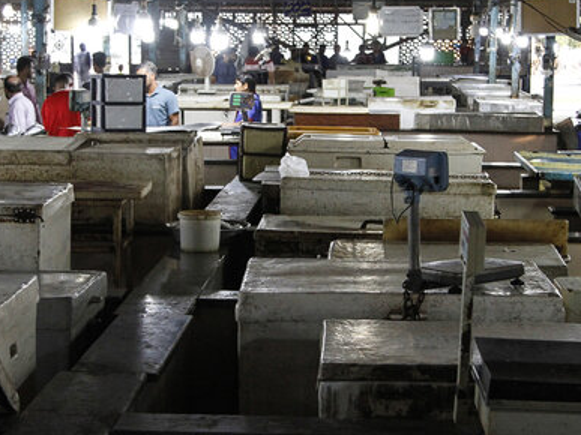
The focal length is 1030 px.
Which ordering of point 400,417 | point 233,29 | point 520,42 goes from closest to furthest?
point 400,417 < point 520,42 < point 233,29

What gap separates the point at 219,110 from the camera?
51.5 feet

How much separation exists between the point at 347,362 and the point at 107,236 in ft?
11.0

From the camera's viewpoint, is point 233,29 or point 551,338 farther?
point 233,29

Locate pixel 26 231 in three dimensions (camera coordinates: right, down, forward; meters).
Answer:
(-1.35, 0.07, 5.28)

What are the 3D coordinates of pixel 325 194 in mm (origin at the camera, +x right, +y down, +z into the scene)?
(235, -158, 7033)

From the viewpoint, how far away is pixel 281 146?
30.5ft

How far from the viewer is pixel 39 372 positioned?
4886mm

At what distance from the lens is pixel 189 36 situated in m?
25.6

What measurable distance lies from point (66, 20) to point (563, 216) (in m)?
7.57

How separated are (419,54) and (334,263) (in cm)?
2937

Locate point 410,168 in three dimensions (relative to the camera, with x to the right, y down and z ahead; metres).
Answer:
(0.46, -0.19, 3.99)

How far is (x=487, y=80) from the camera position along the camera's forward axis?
24881 millimetres

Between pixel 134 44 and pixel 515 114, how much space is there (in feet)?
57.9

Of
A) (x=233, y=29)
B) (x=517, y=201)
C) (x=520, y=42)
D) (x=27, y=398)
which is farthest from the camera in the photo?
(x=233, y=29)

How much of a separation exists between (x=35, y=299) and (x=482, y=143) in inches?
398

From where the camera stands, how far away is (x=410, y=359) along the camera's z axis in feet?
11.9

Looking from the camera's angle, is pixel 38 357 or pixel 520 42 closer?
pixel 38 357

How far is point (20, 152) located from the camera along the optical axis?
711 centimetres

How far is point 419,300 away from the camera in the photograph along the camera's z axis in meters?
4.28

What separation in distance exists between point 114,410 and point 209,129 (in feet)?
27.8

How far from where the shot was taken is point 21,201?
533cm

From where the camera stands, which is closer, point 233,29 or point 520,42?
point 520,42
